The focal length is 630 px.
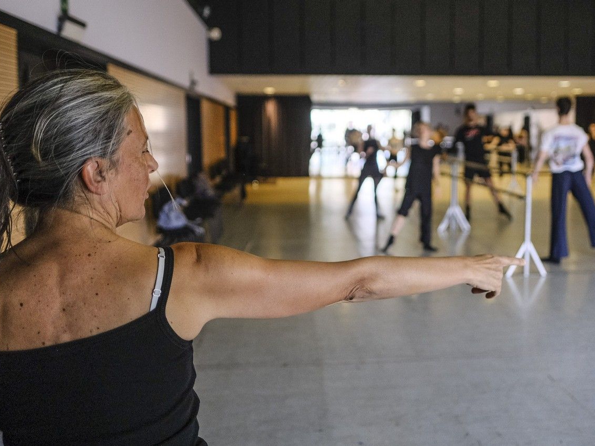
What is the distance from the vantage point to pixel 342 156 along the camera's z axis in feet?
108

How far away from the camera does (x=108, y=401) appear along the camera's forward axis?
1.07 metres

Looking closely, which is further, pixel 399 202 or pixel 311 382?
pixel 399 202

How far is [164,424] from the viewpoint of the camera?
44.0 inches

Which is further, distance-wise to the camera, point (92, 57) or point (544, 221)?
point (544, 221)

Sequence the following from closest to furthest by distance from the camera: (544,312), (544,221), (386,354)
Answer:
1. (386,354)
2. (544,312)
3. (544,221)

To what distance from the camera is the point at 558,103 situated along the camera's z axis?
247 inches

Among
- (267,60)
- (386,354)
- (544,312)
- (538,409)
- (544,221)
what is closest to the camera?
(538,409)

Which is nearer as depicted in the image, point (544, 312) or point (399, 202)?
point (544, 312)

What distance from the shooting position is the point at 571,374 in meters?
3.72

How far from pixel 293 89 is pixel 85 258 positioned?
16.5 metres

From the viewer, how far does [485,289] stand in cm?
135

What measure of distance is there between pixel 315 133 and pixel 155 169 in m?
33.3

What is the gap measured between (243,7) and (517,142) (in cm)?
1462

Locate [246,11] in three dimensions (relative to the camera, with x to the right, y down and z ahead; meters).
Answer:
(-0.97, -4.00, 11.97)

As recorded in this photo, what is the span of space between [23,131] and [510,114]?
102 ft

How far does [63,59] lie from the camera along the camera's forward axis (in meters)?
4.72

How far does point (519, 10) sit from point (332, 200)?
5.31 metres

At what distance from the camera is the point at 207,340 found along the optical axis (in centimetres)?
442

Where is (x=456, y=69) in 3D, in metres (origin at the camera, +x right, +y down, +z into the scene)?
(3.18, -3.08, 12.73)

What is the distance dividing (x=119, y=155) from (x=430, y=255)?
6560mm

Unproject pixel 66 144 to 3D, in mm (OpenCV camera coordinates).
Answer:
(-387, -131, 1057)

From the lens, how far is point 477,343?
428 centimetres
